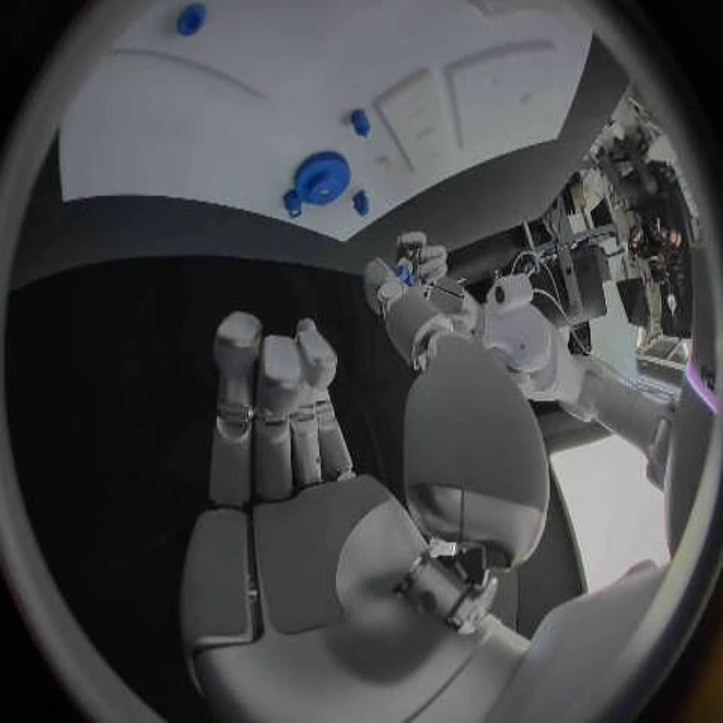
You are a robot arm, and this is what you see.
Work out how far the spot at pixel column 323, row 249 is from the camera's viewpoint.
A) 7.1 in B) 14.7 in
B
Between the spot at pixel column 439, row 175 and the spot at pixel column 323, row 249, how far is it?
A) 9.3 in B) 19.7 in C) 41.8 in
A
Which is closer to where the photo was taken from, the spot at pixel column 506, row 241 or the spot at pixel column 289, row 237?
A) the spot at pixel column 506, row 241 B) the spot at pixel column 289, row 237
B
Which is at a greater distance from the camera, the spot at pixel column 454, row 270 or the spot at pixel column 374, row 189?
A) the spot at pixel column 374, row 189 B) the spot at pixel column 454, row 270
B
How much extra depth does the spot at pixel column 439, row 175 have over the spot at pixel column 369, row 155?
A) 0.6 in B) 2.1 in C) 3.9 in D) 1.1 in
B
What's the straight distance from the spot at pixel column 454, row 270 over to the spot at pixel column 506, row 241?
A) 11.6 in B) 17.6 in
B
